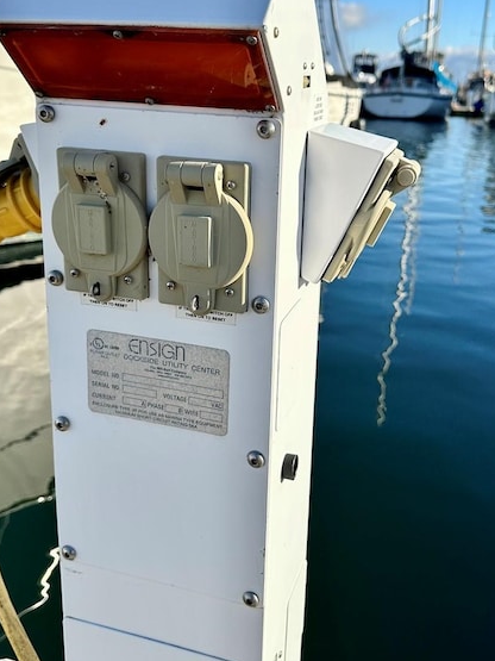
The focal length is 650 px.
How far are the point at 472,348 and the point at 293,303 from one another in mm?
4156

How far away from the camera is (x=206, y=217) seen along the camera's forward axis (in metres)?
0.87

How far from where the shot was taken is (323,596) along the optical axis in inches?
107

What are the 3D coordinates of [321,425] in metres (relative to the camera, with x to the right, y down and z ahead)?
(0.44, 0.55, 3.86)

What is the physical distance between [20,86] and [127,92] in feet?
14.7

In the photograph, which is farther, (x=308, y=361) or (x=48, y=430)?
(x=48, y=430)

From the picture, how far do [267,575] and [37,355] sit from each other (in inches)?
153

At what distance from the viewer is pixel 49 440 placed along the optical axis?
12.4 feet

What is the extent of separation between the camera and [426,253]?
7.52 metres

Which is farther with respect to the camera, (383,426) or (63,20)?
(383,426)

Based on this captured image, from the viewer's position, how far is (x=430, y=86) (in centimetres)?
3251

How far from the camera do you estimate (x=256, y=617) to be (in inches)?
43.0

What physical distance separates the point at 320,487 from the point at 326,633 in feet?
2.82

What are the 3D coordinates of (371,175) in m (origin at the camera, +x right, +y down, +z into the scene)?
(0.18, -0.22, 0.91)

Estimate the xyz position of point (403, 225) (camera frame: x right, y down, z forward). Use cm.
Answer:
(218, -146, 891)

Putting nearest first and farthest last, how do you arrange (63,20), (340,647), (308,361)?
(63,20), (308,361), (340,647)

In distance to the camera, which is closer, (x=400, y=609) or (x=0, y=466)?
(x=400, y=609)

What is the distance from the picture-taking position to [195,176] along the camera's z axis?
86 centimetres

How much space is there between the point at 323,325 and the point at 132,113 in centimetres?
450

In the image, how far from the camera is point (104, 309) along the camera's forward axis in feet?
3.36

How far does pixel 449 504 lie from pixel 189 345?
2551 millimetres

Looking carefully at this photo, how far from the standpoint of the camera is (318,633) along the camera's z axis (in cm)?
254

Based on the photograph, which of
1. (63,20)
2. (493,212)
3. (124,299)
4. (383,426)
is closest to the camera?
(63,20)
